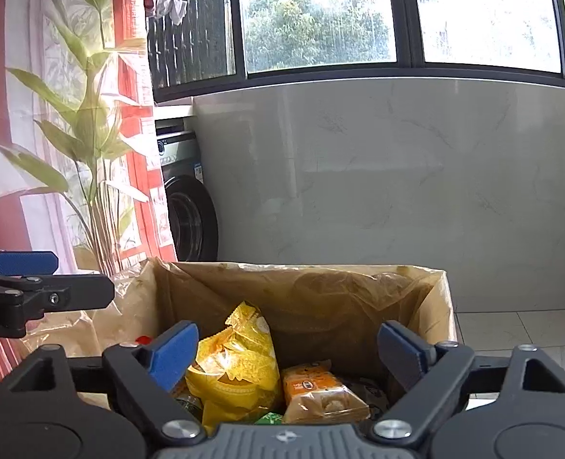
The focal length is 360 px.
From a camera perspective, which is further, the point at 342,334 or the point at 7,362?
the point at 7,362

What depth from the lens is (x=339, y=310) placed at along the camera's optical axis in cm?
31.7

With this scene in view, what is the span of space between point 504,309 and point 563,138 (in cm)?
78.8

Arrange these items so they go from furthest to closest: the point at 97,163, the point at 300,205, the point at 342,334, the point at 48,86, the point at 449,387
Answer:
the point at 300,205 → the point at 97,163 → the point at 48,86 → the point at 342,334 → the point at 449,387

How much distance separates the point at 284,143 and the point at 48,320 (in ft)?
4.12

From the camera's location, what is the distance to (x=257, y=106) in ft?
4.60

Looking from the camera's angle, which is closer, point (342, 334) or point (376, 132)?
point (342, 334)

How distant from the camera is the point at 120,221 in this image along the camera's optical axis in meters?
0.72

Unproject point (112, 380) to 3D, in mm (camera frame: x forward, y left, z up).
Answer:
(77, 42, -37)

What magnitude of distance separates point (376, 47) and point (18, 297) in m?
1.53

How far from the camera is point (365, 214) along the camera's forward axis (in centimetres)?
141.4

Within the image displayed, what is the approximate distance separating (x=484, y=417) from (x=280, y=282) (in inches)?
11.30

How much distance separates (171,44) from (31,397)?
6.108 feet

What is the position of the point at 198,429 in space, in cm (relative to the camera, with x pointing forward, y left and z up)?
(5.6, 1.5, -3.5)

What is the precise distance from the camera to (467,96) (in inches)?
45.93

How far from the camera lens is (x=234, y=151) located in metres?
1.48

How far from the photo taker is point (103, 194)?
0.68 m

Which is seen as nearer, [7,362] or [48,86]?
[7,362]

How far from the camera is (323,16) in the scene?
4.403ft

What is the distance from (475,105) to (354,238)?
2.389 feet

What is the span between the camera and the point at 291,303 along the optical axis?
334mm

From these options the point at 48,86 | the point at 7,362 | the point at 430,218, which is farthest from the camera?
the point at 430,218

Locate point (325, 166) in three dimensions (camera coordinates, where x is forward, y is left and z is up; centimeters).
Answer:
(139.9, -16.7, 24.8)
